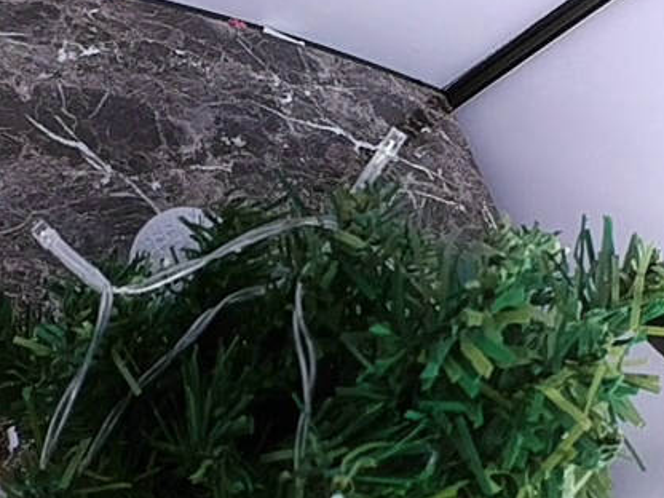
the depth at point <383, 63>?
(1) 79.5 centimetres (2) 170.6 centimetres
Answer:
1
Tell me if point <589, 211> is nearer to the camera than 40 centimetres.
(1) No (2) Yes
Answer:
1
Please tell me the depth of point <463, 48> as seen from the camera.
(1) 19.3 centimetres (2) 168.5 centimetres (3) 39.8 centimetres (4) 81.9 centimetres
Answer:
4
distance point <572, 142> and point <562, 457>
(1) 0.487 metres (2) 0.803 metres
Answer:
2
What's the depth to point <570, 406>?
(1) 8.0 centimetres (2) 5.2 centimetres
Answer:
1
